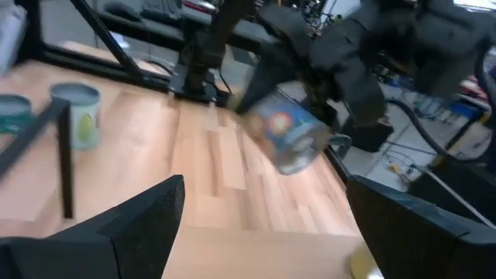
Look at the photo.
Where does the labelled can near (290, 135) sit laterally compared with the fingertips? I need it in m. right by 0.031 m
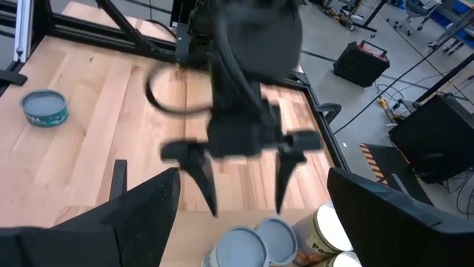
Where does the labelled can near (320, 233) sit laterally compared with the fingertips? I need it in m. right by 0.104 m
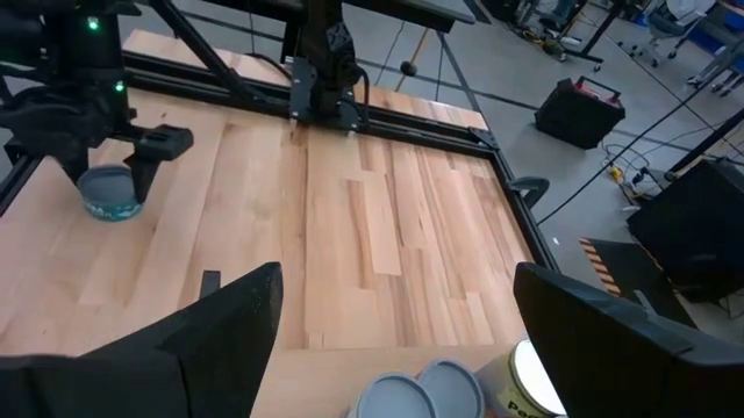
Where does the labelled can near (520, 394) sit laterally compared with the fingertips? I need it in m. right by 0.118 m
